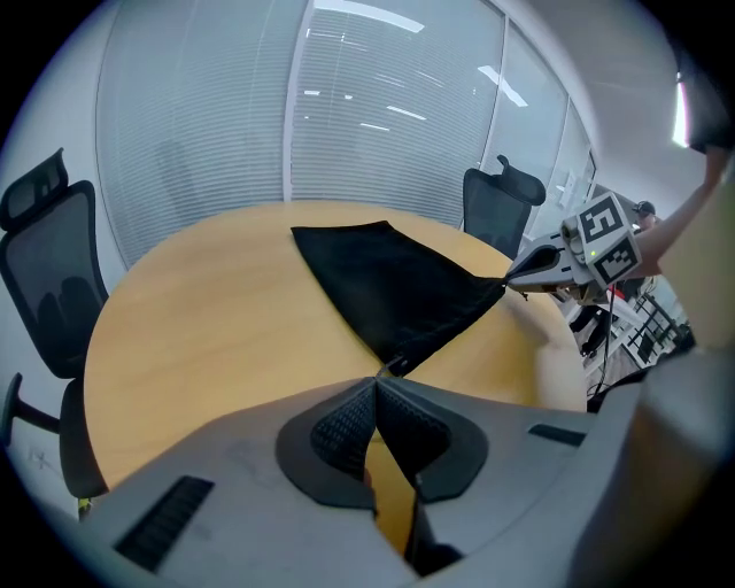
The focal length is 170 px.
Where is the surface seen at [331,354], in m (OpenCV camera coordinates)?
(-0.032, 0.051, 0.138)

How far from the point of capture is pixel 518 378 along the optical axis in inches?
5.32

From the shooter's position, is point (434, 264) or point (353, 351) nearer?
point (353, 351)

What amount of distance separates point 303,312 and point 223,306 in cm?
9.5

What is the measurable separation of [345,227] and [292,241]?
0.438ft

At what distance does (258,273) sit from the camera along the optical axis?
212 millimetres

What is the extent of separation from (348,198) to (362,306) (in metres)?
0.778

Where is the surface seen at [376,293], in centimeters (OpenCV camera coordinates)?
(0.8, 0.0, 20.7)

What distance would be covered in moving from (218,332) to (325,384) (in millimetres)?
115

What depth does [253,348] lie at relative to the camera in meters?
0.128

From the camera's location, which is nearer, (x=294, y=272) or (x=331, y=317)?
(x=331, y=317)

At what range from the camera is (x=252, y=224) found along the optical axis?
1.221ft

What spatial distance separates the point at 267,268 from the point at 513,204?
1000 mm

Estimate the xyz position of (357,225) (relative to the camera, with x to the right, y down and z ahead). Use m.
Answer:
(-0.029, -0.168, 0.410)

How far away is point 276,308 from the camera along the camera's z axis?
0.169 metres

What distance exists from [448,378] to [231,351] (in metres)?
0.187

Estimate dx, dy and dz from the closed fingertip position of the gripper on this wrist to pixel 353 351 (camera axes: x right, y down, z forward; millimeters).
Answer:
(-22, -3, 33)

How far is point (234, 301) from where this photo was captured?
0.546 ft

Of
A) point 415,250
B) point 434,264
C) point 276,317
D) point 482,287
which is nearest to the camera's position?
point 276,317

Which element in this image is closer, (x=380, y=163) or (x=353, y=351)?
(x=353, y=351)

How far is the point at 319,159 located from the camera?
2.077ft

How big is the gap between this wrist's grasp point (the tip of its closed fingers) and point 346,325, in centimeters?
6.7

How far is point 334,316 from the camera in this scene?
17.3cm

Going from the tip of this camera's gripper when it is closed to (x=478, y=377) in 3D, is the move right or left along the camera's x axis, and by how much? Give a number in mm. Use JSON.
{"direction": "right", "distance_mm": 92}

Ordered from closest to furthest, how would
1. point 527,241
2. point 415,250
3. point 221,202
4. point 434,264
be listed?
point 434,264 → point 415,250 → point 221,202 → point 527,241

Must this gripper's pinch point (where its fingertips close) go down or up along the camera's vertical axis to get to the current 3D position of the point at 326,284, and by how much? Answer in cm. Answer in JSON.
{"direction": "up", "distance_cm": 6.5}

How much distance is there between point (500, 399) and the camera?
0.118 metres
